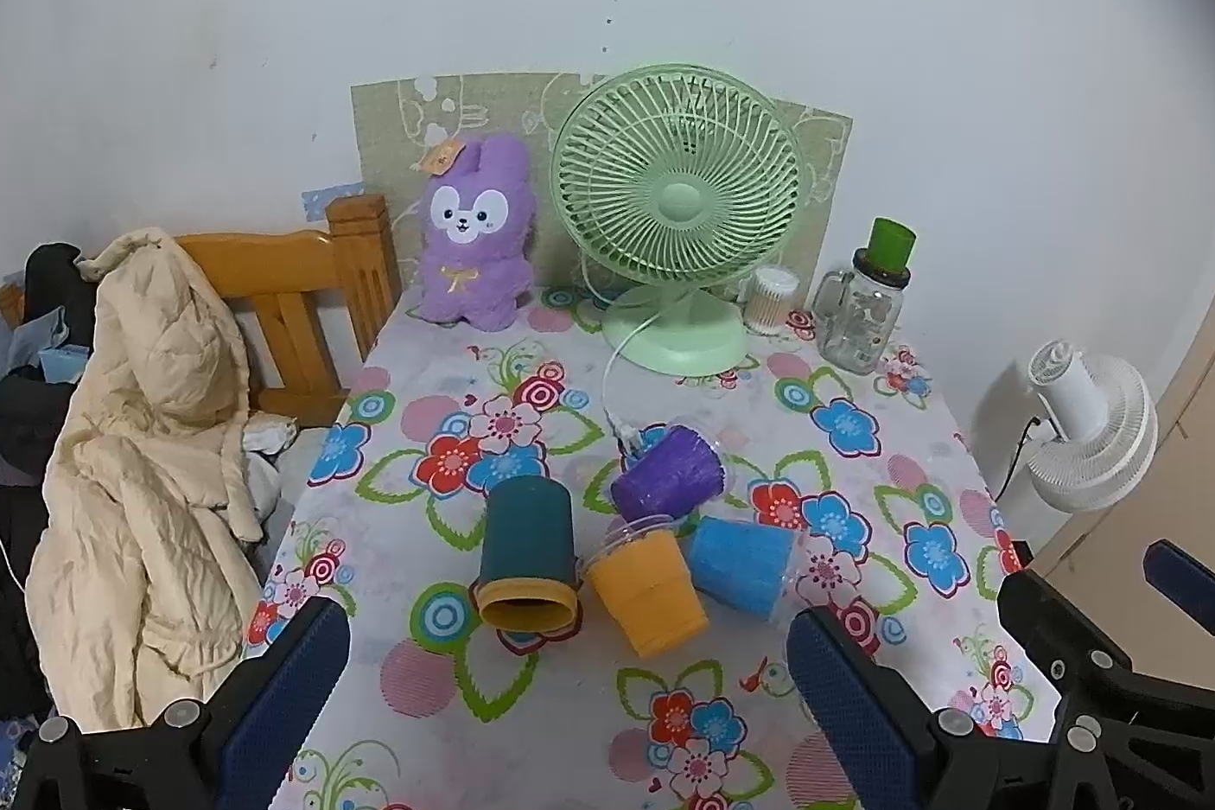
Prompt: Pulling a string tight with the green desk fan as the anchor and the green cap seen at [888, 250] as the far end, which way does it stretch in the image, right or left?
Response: right

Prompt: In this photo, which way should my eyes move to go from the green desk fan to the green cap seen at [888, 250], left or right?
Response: right

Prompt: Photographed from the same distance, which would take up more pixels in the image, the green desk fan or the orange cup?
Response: the green desk fan

